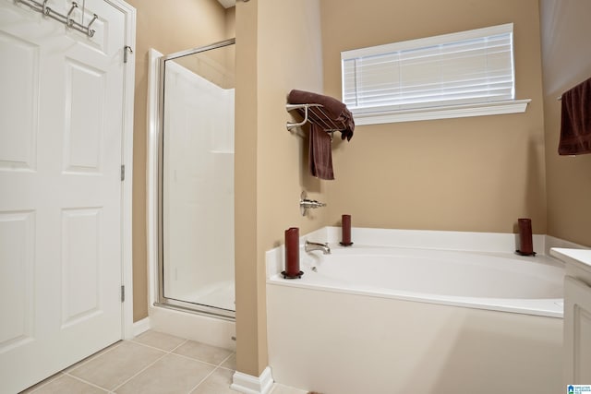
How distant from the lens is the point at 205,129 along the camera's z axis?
7.22ft

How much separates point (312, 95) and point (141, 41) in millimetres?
1302

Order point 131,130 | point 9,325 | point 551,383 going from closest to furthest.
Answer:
point 551,383
point 9,325
point 131,130

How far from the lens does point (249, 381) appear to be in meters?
1.24

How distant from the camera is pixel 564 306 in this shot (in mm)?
572

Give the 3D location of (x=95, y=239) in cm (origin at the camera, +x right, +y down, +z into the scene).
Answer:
(-119, 25, 155)

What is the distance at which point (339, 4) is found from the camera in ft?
7.72

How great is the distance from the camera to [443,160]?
2057 millimetres

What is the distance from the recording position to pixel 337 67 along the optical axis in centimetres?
236

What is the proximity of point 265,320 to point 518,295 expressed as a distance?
1512 mm

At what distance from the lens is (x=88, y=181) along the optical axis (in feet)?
4.95

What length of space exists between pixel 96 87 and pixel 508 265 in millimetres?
2754

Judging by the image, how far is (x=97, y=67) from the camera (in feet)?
5.06

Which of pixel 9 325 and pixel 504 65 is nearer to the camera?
pixel 9 325

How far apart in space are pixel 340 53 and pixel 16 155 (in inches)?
91.5

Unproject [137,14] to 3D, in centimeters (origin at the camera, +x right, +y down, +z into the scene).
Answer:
(-108, -124, 177)

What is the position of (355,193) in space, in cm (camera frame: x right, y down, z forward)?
(53, -3, 230)

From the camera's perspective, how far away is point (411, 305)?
1071mm

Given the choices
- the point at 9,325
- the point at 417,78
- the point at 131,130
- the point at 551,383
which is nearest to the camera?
the point at 551,383

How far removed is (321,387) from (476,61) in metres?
2.44

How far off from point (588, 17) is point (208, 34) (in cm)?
273
